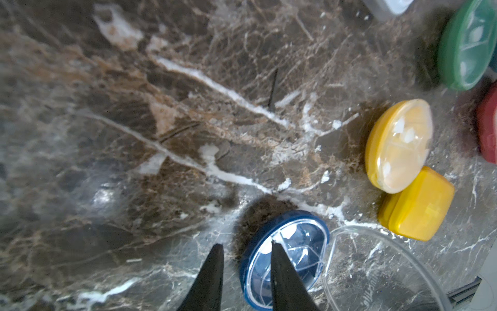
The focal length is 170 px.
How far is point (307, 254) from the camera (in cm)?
13.7
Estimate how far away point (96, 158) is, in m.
0.079
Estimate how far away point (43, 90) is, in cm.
6.8
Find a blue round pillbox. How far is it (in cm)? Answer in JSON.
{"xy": [295, 229], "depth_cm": 12.9}
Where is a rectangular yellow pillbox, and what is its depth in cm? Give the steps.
Location: (413, 211)
Opposite edges: (399, 234), (436, 171)
Size in the image = √((436 − 399)² + (234 − 171)²) = 73 px
Real size ≈ 6.9 cm
Distance from the camera = focal length × real size ÷ size in the image = 170 × 6.9 ÷ 73 = 16.1 cm
